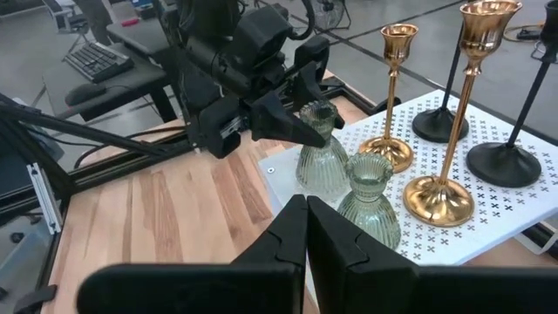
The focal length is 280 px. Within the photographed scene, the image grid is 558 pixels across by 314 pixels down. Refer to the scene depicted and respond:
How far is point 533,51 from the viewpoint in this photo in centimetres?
241.2

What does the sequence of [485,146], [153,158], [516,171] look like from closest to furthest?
[516,171], [485,146], [153,158]

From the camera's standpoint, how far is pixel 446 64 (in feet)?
8.382

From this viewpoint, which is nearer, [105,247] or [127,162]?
[105,247]

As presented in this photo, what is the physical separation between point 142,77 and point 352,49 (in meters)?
2.669

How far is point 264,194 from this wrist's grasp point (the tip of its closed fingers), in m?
0.459

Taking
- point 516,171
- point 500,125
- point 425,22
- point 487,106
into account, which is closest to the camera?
point 516,171

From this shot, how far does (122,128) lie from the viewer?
7.735 feet

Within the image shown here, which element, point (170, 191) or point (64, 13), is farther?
point (64, 13)

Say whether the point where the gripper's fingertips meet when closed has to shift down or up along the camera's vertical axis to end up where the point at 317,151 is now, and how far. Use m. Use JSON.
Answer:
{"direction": "up", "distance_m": 0.026}

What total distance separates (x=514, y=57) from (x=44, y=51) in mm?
5150

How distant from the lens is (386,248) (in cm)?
6.5

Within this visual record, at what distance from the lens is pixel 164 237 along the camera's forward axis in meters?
0.524

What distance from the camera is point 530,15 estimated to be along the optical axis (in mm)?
2897

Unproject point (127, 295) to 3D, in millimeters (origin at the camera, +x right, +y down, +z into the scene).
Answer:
(-19, 17, 35)

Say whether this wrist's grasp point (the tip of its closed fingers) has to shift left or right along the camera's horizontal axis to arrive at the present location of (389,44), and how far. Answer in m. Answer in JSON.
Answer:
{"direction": "right", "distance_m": 0.092}

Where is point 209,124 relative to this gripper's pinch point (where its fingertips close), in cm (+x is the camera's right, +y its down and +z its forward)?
(-7.8, -5.2, 16.5)

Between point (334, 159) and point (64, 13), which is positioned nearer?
point (334, 159)

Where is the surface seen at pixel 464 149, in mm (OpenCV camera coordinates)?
(230, -11, 353)

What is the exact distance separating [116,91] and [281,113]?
85.2cm

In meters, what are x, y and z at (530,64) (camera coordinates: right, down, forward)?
(2.035, -0.769, 2.292)

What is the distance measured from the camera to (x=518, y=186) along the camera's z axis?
0.968 ft

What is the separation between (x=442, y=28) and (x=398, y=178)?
3.593m

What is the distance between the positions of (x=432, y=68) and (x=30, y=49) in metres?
4.901

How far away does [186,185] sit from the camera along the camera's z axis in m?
0.622

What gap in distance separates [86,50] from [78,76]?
24.9cm

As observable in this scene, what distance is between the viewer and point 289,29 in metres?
0.281
